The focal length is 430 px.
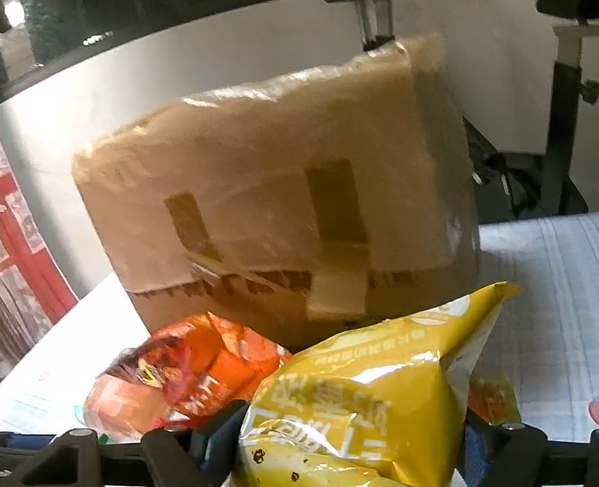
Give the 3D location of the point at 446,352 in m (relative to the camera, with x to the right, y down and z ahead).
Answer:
(0.037, 0.027, 0.101)

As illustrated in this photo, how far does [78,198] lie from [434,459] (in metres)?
1.315

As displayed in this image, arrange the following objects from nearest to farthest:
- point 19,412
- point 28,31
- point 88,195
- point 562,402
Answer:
point 562,402, point 88,195, point 19,412, point 28,31

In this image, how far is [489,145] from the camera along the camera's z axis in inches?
41.78

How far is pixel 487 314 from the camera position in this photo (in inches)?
4.50

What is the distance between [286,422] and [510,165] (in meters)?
1.083

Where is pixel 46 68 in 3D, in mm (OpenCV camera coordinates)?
(-801, -573, 1116)

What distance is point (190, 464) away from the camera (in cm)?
7.5

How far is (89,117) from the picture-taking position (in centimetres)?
116.3

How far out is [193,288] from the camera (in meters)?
0.337

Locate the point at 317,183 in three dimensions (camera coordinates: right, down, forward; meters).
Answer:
(0.010, -0.034, 0.248)

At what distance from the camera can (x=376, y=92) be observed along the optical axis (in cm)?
20.9

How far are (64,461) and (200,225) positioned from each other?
233mm

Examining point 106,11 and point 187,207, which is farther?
point 106,11

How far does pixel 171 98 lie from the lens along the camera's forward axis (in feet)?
4.226

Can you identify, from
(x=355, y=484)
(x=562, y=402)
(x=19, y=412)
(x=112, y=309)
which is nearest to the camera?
(x=355, y=484)

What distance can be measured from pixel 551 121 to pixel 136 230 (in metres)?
0.911

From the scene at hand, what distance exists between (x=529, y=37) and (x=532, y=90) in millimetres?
167

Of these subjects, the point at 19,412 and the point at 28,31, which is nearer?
the point at 19,412

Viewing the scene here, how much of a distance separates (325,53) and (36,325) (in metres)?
1.304

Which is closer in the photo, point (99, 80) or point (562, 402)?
point (562, 402)

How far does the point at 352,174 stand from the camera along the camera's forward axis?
9.33 inches

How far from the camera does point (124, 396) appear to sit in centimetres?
33.2
